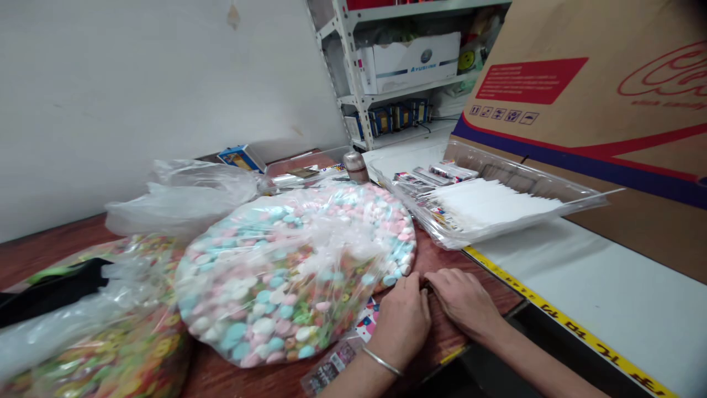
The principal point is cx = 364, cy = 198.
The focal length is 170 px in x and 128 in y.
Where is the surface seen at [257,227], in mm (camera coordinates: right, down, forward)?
(-249, 89, 403)

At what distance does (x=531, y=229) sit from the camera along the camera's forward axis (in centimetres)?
43.3

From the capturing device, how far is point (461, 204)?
1.448 ft

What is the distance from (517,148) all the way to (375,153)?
0.587m

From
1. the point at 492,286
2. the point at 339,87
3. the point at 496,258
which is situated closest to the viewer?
the point at 492,286

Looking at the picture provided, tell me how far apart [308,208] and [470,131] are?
58.2 cm

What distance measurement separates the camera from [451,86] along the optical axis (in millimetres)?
1043

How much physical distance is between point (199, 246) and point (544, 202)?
771 millimetres

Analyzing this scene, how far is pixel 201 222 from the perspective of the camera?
461 millimetres

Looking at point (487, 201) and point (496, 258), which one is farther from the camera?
point (487, 201)

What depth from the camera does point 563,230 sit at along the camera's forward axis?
40.4 centimetres

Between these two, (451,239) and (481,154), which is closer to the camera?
(451,239)

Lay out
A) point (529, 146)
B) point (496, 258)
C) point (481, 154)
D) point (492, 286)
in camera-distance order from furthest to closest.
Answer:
1. point (481, 154)
2. point (529, 146)
3. point (496, 258)
4. point (492, 286)

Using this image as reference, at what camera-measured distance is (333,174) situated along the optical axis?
0.752 metres

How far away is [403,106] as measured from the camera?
103.7 centimetres

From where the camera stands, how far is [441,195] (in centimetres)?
50.7

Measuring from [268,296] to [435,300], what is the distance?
30.9cm

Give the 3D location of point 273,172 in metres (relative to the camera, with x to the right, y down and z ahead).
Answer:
(-0.441, -0.163, 0.841)

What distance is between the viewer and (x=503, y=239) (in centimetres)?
42.0

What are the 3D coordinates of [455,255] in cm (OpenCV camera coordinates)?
(20.5, 17.2, 39.0)

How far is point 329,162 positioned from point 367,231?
641mm

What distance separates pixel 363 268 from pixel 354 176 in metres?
0.344
